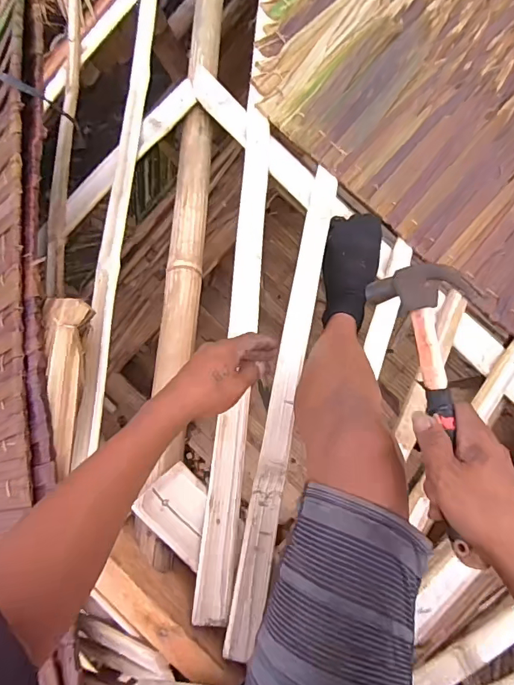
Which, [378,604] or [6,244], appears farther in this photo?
[6,244]

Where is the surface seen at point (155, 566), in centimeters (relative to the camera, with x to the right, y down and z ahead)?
(-12.1, 26.8, 54.8)

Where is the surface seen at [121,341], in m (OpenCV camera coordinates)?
(-0.832, -0.006, 2.809)

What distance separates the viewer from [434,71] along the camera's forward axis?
0.893m

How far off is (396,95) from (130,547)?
86.6 centimetres

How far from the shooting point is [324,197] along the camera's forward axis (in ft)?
2.639

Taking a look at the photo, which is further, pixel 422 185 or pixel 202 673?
pixel 422 185

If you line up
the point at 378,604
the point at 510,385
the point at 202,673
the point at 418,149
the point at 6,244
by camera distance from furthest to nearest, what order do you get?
1. the point at 418,149
2. the point at 510,385
3. the point at 6,244
4. the point at 202,673
5. the point at 378,604

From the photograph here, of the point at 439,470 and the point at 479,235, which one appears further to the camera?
the point at 479,235

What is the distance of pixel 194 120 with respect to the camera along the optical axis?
847mm

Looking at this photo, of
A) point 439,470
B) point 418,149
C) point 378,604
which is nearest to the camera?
point 439,470

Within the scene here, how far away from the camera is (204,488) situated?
0.576m

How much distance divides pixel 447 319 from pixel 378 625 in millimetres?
521

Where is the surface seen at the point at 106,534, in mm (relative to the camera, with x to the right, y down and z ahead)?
(-120, 153, 367)

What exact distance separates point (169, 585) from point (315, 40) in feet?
3.097

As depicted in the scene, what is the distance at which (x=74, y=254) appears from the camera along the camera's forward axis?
1.256 m

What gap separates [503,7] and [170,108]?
2.594ft

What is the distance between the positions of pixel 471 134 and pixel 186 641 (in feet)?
3.134

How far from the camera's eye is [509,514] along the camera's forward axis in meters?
0.326

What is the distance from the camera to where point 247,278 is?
0.699 m

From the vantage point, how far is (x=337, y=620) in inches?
15.03

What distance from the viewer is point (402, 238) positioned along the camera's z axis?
798 mm

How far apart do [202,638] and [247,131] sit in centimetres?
77.4
